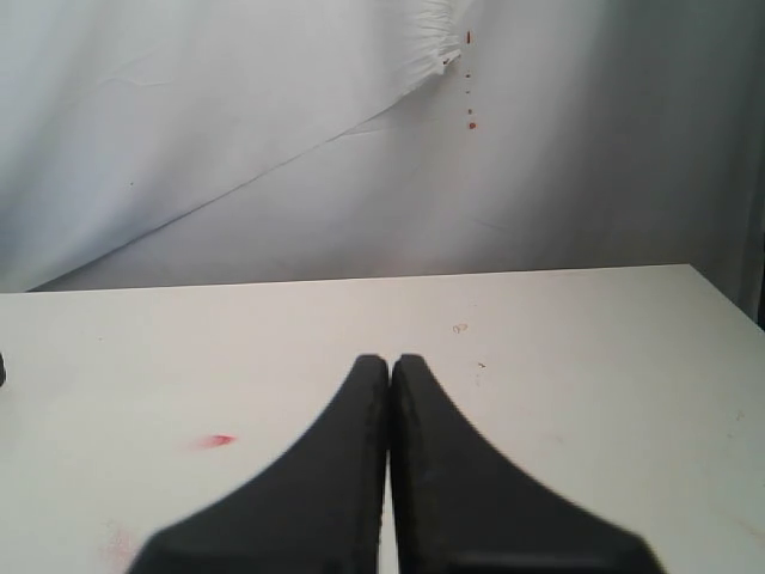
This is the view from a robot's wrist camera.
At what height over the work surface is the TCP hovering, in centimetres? 21.8
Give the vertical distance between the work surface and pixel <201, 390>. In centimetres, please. 0.0
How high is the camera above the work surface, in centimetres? 29.8
